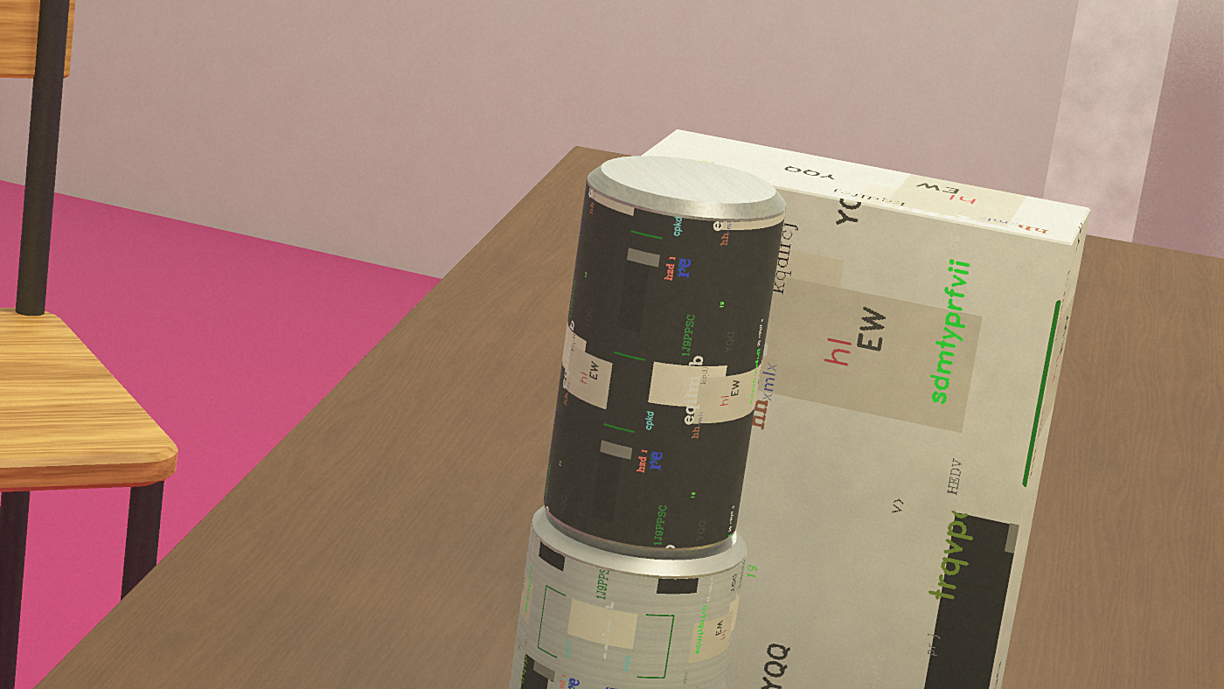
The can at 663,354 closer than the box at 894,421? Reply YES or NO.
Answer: YES.
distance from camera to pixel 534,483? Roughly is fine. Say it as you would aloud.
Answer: One hundred thirty-four centimetres.
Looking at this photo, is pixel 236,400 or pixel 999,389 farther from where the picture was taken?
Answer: Pixel 236,400.
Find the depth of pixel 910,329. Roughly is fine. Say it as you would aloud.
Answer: One hundred seven centimetres.
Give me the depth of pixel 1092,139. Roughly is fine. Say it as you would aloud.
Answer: Three hundred sixty-seven centimetres.
